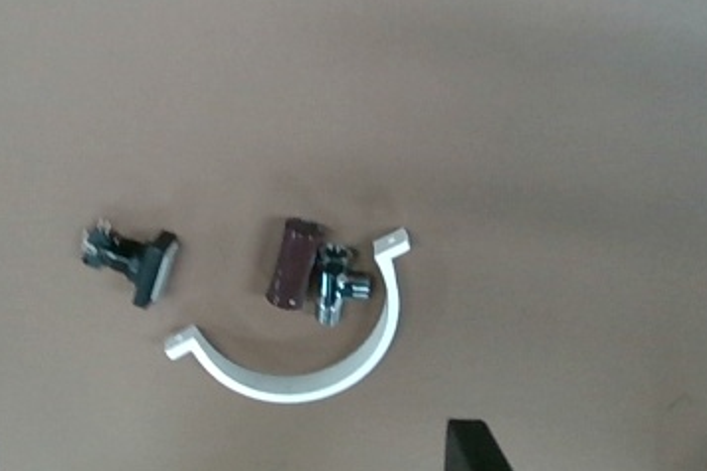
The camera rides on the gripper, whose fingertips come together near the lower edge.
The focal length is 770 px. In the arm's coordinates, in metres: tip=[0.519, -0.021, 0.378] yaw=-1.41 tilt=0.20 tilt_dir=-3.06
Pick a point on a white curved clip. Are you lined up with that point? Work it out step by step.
White curved clip: at (303, 388)
Spot straight below the gripper: (260, 102)
Error right in the picture ≈ 0.029 m
Error up in the picture ≈ -0.221 m
Picture right, in the arm's axes = (cos(yaw), sin(yaw)) = (cos(-1.41), sin(-1.41)) = (0.160, -0.987)
Picture up, in the arm's axes = (-sin(yaw), cos(yaw)) = (0.987, 0.160)
Move = error right · picture right + error up · picture up = 0.029 · (0.160, -0.987) + (-0.221) · (0.987, 0.160) = (-0.213, -0.064) m
New position = tip + move = (0.519, -0.021) + (-0.213, -0.064) = (0.306, -0.085) m
Distance to move = √((-0.213)² + (-0.064)²) = 0.222 m
Lined up (within 0.02 m)? 0.222 ≥ 0.02, so no
